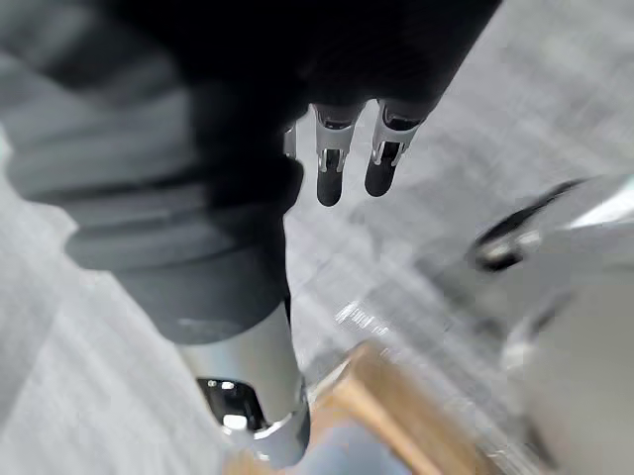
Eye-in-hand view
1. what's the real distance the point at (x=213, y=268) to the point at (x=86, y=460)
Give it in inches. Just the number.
46.3
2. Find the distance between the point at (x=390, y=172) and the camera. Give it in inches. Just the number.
6.6
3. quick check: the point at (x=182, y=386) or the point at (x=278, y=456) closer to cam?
point at (x=278, y=456)
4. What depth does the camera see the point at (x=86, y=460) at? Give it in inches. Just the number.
33.7
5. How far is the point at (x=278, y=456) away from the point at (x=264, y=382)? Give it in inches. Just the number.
1.4
